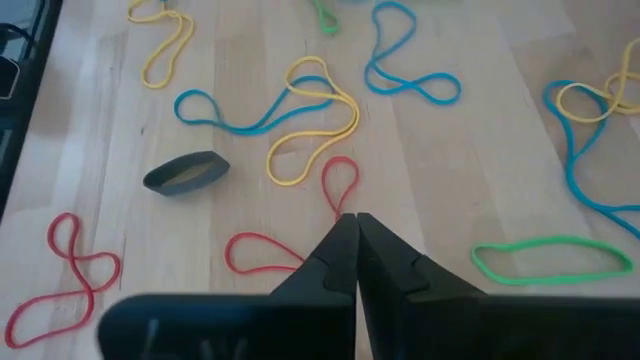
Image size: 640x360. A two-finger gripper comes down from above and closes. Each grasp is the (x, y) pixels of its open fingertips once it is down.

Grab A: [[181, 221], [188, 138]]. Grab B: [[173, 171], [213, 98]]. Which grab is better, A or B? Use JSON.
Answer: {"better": "A", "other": "finger_hits_object"}

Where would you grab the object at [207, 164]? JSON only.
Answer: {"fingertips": [[168, 219], [210, 138]]}

